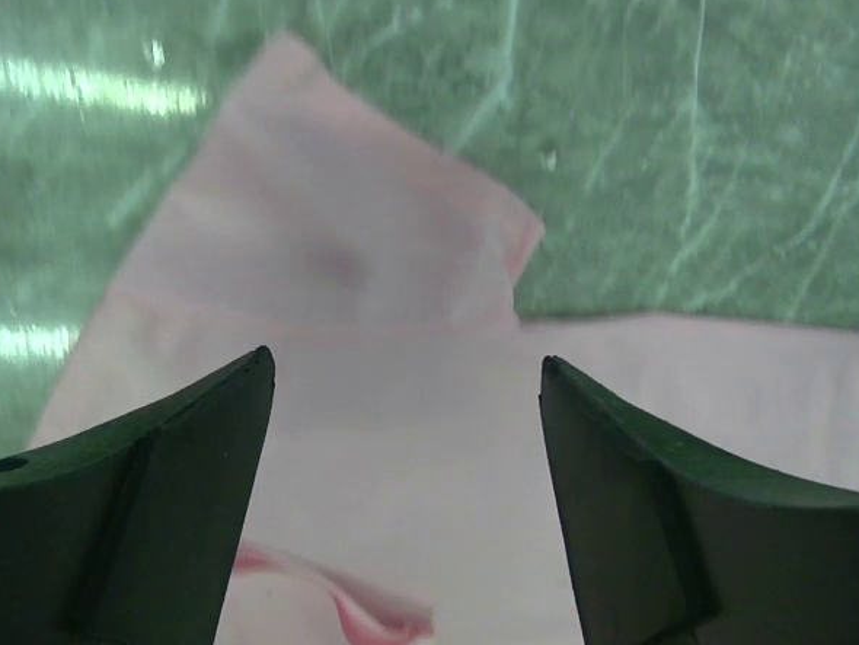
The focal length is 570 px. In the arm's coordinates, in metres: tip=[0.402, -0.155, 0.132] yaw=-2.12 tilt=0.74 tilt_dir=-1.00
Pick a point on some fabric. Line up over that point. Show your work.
Fabric: pixel (318, 236)
Spot straight below the gripper: (318, 281)
Offset right in the picture ≈ 0.001 m
Offset up in the picture ≈ 0.020 m
Picture right, in the arm's axes = (cos(yaw), sin(yaw)) = (cos(-2.12), sin(-2.12)) = (-0.522, -0.853)
Picture up, in the arm's axes = (-sin(yaw), cos(yaw)) = (0.853, -0.522)
Move = offset right * picture right + offset up * picture up = 0.001 * (-0.522, -0.853) + 0.020 * (0.853, -0.522) = (0.017, -0.011) m
Goal = tip + move = (0.402, -0.155) + (0.017, -0.011) = (0.419, -0.166) m
Distance to move = sqrt(0.017^2 + (-0.011)^2) = 0.02025 m
Already lined up (within 0.02 m)? 0.02025 >= 0.02, so no
